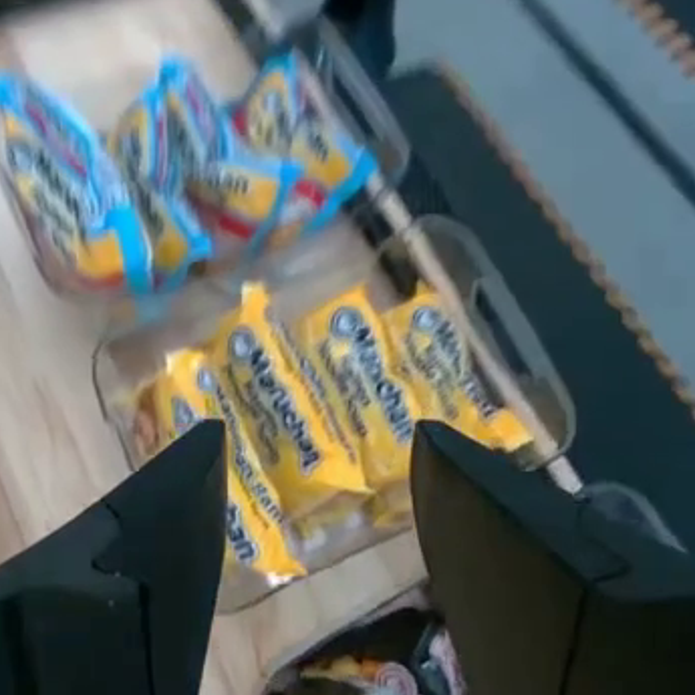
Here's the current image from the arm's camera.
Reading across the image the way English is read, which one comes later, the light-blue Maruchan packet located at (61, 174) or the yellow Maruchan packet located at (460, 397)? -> The yellow Maruchan packet
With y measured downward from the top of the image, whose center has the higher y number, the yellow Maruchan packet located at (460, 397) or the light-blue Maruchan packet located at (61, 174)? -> The yellow Maruchan packet
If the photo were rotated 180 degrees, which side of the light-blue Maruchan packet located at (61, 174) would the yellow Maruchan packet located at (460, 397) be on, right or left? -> Left
